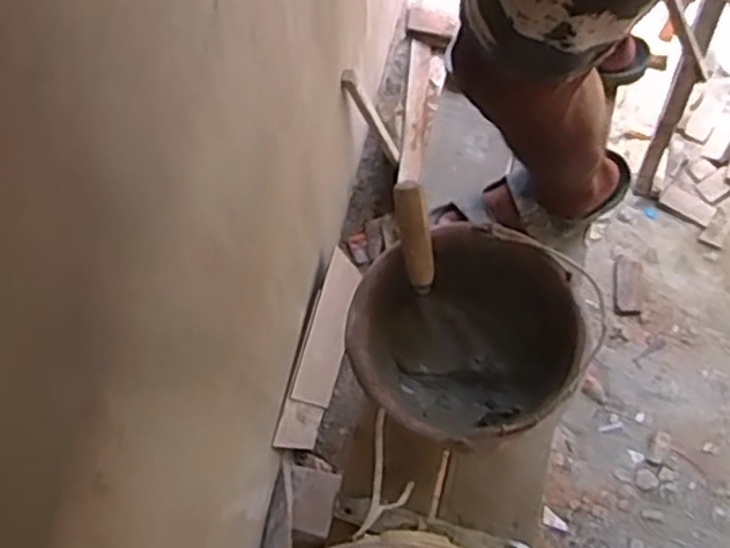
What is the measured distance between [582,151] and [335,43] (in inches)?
57.98

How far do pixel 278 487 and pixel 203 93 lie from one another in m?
1.961

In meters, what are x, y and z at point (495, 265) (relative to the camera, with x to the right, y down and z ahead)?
(0.149, -0.010, 0.911)

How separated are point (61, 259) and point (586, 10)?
0.555 meters

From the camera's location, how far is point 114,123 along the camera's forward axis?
0.851 m

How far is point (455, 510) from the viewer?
3.225 feet

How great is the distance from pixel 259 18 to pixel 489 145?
1.568ft

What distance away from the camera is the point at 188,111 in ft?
3.496

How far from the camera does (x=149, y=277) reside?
106.4 centimetres

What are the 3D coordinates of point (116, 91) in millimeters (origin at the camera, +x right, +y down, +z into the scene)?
(-265, -195, 839)

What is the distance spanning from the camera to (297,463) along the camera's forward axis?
283.9 centimetres

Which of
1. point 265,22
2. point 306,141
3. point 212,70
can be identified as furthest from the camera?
point 306,141

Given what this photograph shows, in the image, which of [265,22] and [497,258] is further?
[265,22]

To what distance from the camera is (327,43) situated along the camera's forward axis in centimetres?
198.4

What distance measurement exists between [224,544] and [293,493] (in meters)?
0.577

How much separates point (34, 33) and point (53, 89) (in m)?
0.068

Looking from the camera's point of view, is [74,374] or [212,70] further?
[212,70]

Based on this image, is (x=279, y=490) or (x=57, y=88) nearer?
(x=57, y=88)

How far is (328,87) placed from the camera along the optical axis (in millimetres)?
2105

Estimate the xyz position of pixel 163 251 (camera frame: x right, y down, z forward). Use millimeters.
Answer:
(-282, -31, 1102)

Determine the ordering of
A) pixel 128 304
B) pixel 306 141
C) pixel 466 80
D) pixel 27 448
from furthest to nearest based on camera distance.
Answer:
pixel 306 141
pixel 128 304
pixel 27 448
pixel 466 80

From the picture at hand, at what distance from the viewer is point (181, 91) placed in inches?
40.31

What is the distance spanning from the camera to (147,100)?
3.016 ft
